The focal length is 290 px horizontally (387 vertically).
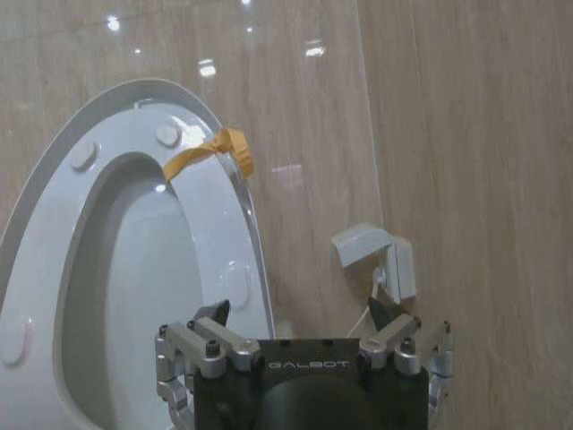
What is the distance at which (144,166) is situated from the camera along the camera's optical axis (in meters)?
0.458

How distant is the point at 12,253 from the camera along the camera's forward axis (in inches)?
16.17

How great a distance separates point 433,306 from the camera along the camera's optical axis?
60.9 centimetres

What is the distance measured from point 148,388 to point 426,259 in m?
0.551

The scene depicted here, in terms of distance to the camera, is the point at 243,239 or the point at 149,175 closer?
the point at 243,239

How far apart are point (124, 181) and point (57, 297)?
153 mm

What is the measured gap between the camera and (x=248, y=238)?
391mm

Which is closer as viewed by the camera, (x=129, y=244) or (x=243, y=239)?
(x=243, y=239)

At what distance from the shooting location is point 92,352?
1.401 ft

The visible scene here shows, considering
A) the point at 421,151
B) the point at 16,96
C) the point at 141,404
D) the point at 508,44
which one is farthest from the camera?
the point at 16,96

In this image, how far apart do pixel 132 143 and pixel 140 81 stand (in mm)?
102

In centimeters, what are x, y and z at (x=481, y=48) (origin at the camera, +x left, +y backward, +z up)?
(-25.3, -38.0, 16.9)

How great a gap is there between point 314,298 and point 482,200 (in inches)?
15.83

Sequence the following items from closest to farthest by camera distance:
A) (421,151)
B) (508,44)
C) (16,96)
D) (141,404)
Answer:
(508,44) → (141,404) → (421,151) → (16,96)

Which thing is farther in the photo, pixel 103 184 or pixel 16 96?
pixel 16 96

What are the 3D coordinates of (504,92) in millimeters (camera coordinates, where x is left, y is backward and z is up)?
(-262, -352, 116)

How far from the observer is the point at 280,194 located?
28.38 inches

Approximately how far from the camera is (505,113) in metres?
0.354

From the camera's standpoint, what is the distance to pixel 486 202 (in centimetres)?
41.0

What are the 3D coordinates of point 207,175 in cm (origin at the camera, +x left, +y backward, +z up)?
(12.0, -42.2, 4.8)

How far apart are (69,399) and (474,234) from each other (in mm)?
601

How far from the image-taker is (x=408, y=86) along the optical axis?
589mm

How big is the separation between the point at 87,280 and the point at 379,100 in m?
0.672
